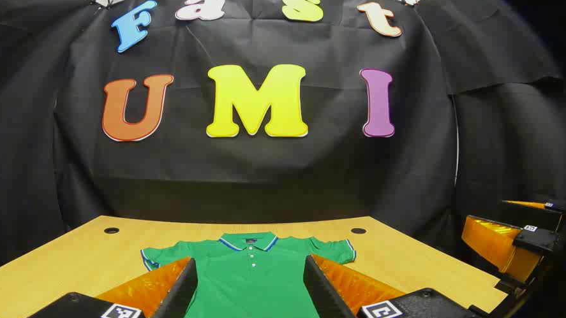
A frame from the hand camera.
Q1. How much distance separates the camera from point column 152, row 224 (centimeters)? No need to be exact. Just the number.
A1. 61

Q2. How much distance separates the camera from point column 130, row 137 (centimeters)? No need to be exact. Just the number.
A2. 60

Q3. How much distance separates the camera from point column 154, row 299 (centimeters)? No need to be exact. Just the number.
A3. 7

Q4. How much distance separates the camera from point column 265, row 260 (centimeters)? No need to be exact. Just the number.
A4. 44

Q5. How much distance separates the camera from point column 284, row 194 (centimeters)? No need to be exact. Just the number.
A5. 72

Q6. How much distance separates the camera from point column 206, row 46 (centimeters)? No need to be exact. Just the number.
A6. 65

